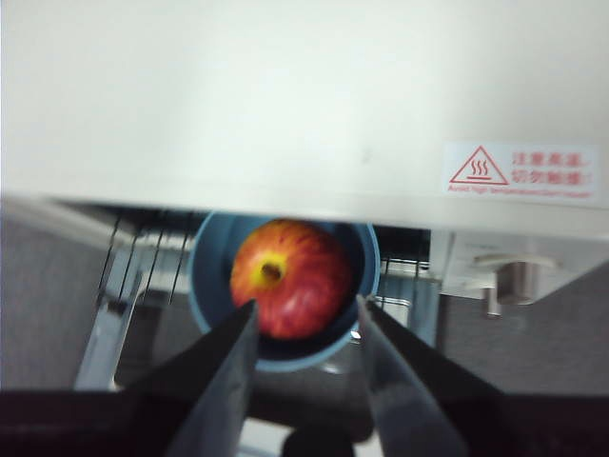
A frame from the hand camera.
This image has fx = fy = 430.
<question>Find the real distance, not the image one, between the bowl at (211, 276) and the apple at (286, 276).</question>
<answer>about 2.5 inches</answer>
<question>the depth at the spot at pixel (472, 138)?</question>
<answer>about 6.9 inches</answer>
<question>How far away does the bowl at (211, 276) sit from the point where this was shot?</question>
<answer>about 10.9 inches</answer>
<question>So which is further, the spot at pixel (2, 269) or the apple at (286, 276)?</question>
<answer>the spot at pixel (2, 269)</answer>
